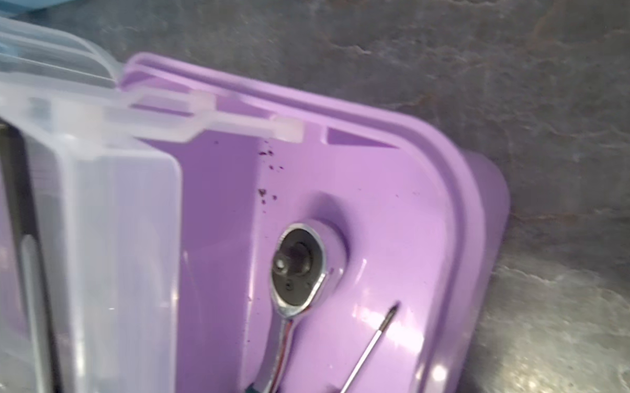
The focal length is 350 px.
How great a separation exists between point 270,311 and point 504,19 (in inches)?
6.48

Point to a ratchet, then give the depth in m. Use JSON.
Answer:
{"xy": [299, 270], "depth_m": 0.152}

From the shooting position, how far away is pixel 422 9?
0.470ft

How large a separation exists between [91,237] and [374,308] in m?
0.107

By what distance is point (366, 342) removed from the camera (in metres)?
0.160

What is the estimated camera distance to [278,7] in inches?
7.65

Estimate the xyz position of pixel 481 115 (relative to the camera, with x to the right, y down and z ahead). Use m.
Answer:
(0.065, -0.030, 0.130)

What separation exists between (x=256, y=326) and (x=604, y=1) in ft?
0.662

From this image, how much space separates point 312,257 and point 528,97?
4.02 inches

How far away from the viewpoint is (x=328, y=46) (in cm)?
17.5

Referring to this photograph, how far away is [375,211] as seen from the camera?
5.94 inches

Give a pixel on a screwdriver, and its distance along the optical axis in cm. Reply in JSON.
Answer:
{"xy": [369, 348], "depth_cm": 15.8}

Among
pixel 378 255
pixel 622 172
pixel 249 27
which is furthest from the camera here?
pixel 249 27

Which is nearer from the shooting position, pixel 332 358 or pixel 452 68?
pixel 452 68

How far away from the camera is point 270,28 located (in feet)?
0.653

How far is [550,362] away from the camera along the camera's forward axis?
0.385 ft

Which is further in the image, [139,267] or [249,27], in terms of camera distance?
[249,27]

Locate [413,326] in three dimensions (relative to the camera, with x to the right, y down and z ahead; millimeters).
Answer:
(43, 53, 145)

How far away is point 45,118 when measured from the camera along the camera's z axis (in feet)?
0.286
